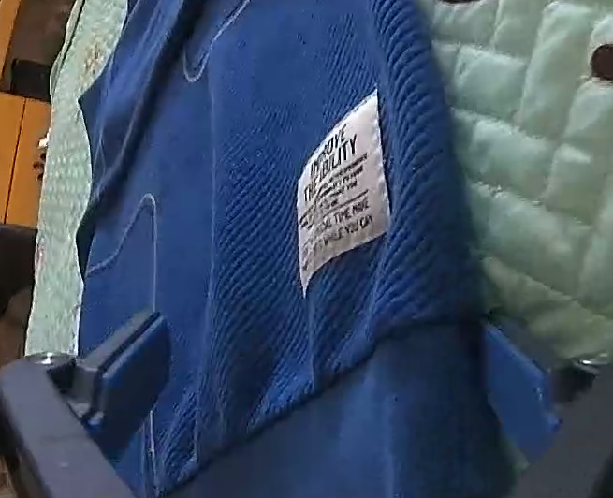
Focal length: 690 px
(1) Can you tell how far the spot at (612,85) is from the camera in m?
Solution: About 0.121 m.
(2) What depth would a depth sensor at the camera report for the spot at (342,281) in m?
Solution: About 0.186 m.
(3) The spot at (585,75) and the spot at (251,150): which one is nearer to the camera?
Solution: The spot at (585,75).
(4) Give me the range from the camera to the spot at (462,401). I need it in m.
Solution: About 0.143 m.
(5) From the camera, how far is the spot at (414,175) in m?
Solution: About 0.160 m.
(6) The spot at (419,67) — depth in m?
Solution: About 0.168 m.
